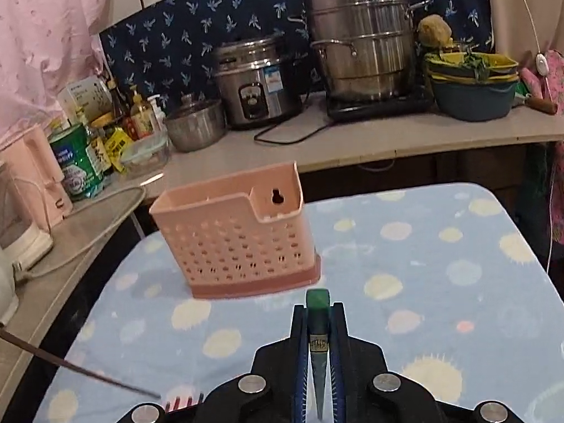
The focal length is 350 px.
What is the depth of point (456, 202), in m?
0.527
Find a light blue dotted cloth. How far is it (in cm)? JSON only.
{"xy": [435, 278], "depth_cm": 39.9}
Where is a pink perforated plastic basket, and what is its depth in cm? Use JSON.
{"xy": [238, 232], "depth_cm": 39.4}
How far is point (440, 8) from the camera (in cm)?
92.2
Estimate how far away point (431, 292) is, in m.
0.382
